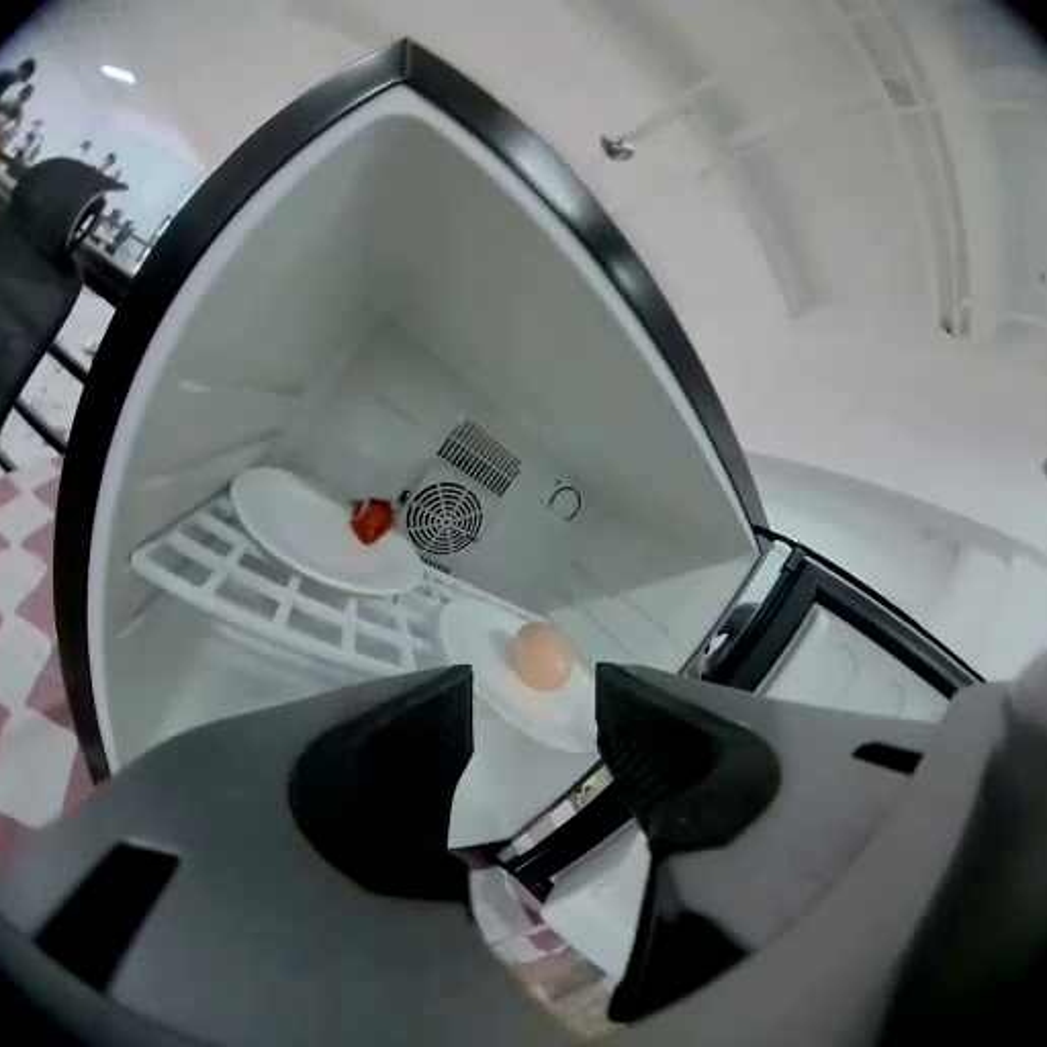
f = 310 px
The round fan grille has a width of 7.8 centimeters.
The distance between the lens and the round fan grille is 30.6 centimeters.
